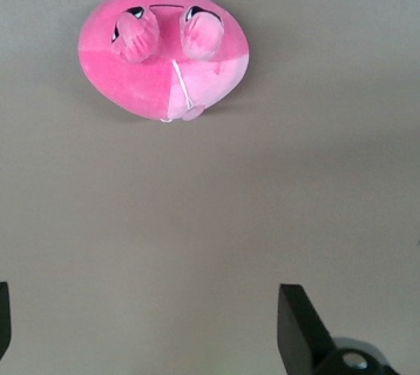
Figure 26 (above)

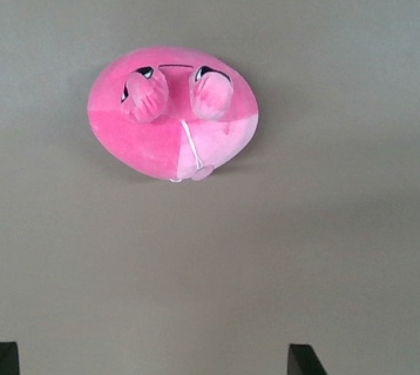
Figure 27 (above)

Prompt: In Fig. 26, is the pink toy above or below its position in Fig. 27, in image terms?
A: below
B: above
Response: B

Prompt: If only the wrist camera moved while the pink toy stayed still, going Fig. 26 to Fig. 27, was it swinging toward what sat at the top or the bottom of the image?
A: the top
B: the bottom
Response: A

